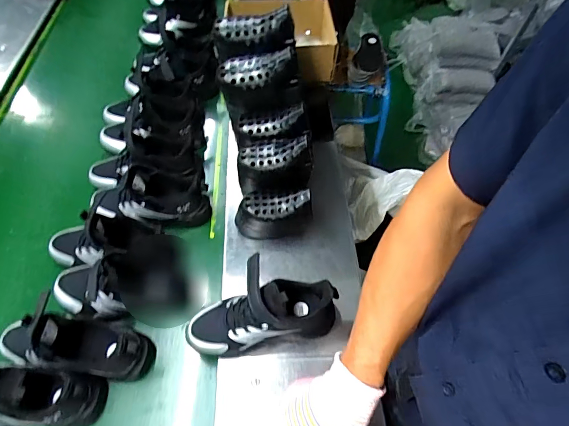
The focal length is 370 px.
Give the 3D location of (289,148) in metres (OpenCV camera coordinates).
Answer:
(0.007, -0.106, 0.604)

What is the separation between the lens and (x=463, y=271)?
309 mm

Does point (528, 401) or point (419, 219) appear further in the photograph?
point (419, 219)

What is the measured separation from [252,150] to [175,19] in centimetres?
61.8

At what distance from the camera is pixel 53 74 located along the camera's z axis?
3.123ft

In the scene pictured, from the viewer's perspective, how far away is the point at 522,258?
0.246 meters

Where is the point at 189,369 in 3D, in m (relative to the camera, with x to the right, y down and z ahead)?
(-0.147, 0.241, 0.559)

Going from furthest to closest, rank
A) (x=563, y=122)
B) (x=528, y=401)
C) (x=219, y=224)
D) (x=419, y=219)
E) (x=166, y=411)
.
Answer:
(x=219, y=224)
(x=166, y=411)
(x=419, y=219)
(x=528, y=401)
(x=563, y=122)

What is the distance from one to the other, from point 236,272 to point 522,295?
485 mm

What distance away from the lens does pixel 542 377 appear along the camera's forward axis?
24.0 centimetres

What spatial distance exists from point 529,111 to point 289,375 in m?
0.449

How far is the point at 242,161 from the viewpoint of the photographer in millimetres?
616

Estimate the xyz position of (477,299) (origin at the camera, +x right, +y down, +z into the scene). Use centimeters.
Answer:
(15.3, 6.9, 29.6)

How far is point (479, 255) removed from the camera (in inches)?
11.30

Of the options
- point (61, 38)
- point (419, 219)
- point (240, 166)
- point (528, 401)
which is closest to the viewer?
point (528, 401)

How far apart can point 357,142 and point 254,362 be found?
3.736 feet

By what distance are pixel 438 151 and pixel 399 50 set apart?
0.692 metres

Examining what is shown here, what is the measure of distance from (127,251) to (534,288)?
0.530m

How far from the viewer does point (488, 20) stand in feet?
6.355

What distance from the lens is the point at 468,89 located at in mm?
1725

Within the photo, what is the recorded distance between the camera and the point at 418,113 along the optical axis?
187.3 cm

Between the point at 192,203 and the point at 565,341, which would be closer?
the point at 565,341

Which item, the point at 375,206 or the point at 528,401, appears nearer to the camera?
the point at 528,401
